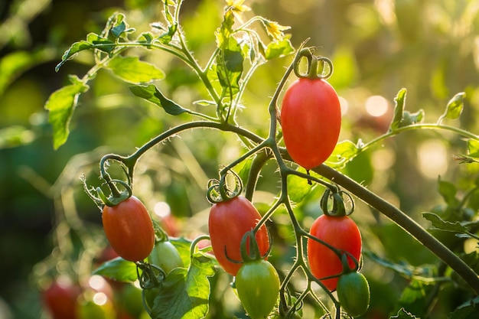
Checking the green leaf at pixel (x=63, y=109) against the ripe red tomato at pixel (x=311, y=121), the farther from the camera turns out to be the green leaf.
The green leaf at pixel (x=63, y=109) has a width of 0.6 inches.
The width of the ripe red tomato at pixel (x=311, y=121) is 1.0 inches.
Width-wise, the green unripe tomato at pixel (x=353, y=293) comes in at 0.6 inches.
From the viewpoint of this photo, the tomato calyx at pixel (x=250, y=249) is 17.7 inches away.
